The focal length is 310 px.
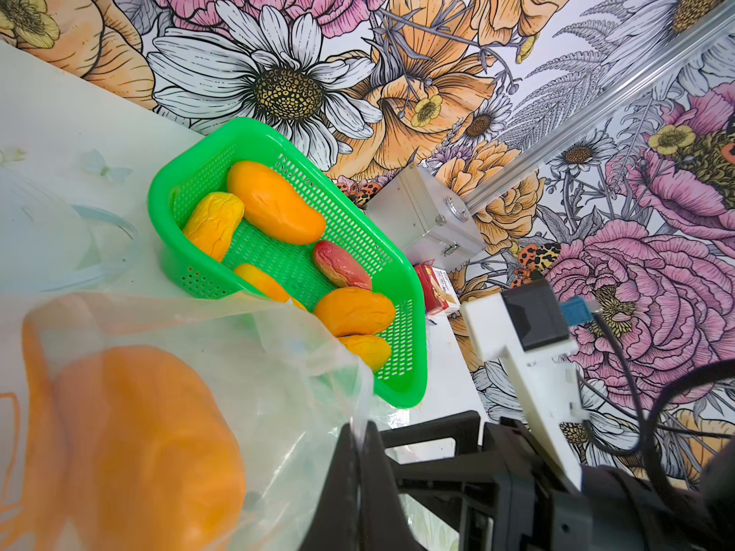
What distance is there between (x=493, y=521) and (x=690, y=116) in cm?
83.7

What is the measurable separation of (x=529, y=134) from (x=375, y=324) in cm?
58.6

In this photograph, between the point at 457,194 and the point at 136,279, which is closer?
the point at 136,279

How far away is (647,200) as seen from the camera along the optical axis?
2.082ft

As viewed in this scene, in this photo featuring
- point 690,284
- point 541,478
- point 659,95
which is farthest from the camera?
point 659,95

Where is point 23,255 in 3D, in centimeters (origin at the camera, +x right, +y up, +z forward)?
(-28.5, 1.6, 25.1)

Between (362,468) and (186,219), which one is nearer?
(362,468)

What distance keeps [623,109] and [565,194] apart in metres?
0.196

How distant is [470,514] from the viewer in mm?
156

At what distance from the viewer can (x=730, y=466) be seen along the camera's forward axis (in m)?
0.139

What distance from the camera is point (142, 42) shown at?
0.354 meters

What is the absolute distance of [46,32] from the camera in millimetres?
323

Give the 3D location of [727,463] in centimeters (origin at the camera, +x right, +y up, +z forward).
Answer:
(15.7, -7.7, 14.0)

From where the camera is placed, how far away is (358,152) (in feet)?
1.977

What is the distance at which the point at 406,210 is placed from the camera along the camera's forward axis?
667mm

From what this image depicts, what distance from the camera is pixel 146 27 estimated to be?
0.345 metres

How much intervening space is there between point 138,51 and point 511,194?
0.797 m

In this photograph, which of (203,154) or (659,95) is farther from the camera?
(659,95)

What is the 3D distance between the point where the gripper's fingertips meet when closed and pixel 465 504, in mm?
97

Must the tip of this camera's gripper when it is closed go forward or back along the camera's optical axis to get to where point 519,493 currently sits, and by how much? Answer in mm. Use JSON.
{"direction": "forward", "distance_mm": 41}

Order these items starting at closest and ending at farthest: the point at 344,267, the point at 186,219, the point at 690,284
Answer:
1. the point at 186,219
2. the point at 344,267
3. the point at 690,284

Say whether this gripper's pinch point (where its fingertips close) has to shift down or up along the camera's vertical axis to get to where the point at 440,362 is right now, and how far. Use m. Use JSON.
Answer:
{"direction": "down", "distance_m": 0.126}

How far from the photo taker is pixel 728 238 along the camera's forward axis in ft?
1.829

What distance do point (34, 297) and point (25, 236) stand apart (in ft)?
0.181

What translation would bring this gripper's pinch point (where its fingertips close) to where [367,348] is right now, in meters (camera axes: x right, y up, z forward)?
(0.000, -0.045, 0.328)

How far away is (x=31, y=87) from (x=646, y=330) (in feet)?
3.246

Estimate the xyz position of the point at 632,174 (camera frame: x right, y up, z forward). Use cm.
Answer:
(55.8, 20.0, 65.4)
